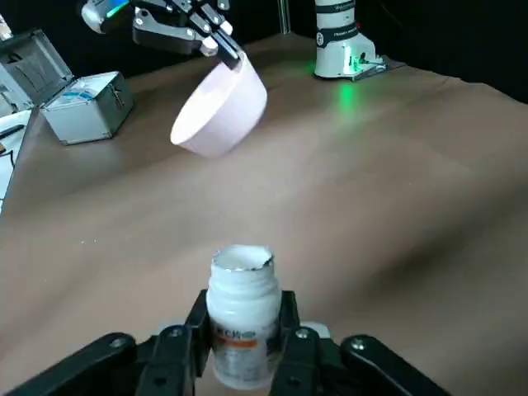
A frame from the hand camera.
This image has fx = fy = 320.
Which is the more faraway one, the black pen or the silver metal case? the black pen
